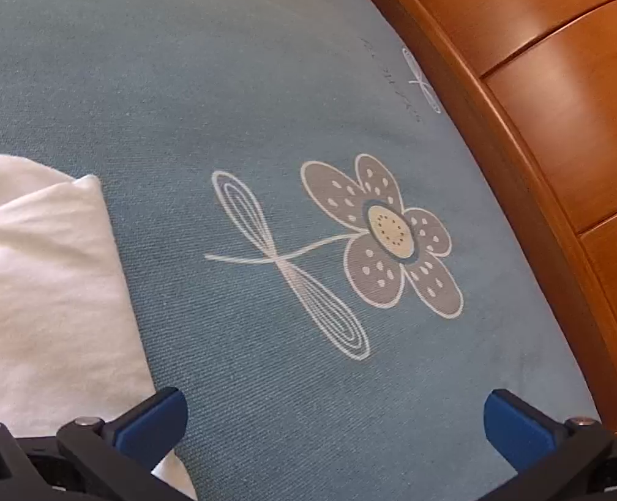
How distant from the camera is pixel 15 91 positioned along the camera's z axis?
172mm

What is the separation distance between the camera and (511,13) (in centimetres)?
55.5

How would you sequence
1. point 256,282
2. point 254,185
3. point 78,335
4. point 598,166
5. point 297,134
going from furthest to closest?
1. point 598,166
2. point 297,134
3. point 254,185
4. point 256,282
5. point 78,335

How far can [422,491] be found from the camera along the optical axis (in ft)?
0.73

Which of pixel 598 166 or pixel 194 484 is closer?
pixel 194 484

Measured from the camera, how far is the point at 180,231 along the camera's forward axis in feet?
0.68

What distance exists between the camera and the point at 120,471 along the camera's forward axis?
0.239 feet

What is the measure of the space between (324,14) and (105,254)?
0.44 meters

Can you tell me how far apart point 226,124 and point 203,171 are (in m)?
0.05

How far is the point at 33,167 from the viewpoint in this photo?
0.16 meters

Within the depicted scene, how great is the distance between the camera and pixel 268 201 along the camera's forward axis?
26.1 centimetres

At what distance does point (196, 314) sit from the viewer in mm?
190

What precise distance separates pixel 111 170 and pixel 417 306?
0.22 m

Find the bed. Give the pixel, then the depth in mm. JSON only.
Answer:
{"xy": [218, 86], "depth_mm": 281}

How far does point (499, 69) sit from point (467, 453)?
52.9 cm

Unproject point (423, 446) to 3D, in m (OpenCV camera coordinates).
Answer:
(0.067, 0.114, 0.243)

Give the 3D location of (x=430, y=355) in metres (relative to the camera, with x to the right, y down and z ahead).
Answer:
(0.081, 0.070, 0.292)

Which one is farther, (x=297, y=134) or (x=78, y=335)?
(x=297, y=134)
